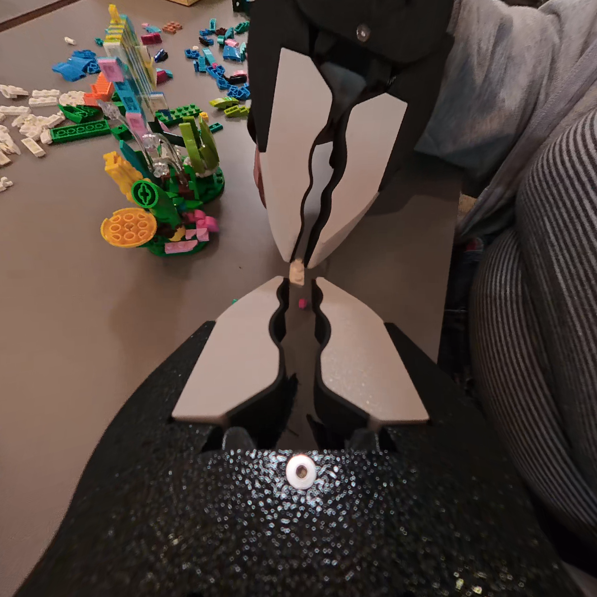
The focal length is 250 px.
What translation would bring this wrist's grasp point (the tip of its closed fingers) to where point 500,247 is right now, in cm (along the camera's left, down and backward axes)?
(-19.4, -3.9, -9.7)

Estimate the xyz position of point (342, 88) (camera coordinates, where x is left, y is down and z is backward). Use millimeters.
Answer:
(-24, -112, -134)

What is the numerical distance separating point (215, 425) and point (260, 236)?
169 millimetres

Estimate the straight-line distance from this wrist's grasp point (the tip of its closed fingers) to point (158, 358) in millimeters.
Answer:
102

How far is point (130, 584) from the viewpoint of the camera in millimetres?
37

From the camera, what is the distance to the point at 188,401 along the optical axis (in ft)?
0.218

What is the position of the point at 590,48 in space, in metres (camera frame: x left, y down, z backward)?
(-0.195, -0.167, -0.167)

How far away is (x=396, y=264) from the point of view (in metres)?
0.208

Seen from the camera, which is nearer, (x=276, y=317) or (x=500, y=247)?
(x=276, y=317)

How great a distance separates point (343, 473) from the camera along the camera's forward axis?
4.9cm

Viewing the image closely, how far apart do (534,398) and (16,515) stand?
300 mm

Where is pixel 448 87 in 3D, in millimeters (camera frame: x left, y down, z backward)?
(-115, -162, -192)

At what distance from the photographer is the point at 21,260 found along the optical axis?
7.04 inches

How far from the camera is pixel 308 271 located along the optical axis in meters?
0.197

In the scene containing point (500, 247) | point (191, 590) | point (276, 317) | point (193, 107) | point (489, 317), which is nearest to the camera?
point (191, 590)

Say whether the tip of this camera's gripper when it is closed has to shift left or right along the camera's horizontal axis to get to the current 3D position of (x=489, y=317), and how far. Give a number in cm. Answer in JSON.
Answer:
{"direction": "right", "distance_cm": 16.1}

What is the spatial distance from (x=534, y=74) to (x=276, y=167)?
0.764ft

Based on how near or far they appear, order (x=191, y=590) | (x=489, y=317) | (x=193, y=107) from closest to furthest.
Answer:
(x=191, y=590) < (x=489, y=317) < (x=193, y=107)

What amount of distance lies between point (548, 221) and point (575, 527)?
0.196m

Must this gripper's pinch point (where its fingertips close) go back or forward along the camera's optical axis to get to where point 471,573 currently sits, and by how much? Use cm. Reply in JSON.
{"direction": "back", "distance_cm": 10.6}

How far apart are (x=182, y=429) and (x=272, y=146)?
11.8 centimetres

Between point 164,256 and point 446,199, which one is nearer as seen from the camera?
point 164,256

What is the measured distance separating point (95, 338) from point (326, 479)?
0.176 metres

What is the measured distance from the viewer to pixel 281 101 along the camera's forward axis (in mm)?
112

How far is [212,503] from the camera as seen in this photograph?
0.045 metres

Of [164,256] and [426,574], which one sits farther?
[164,256]

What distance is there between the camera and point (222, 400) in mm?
67
